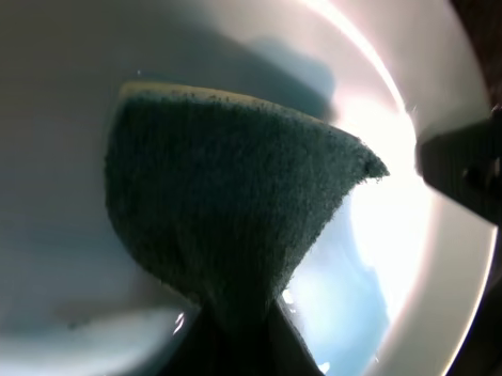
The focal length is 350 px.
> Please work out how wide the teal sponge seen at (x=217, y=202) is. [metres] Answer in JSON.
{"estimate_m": 0.055}
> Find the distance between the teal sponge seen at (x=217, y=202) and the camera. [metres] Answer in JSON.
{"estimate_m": 0.078}
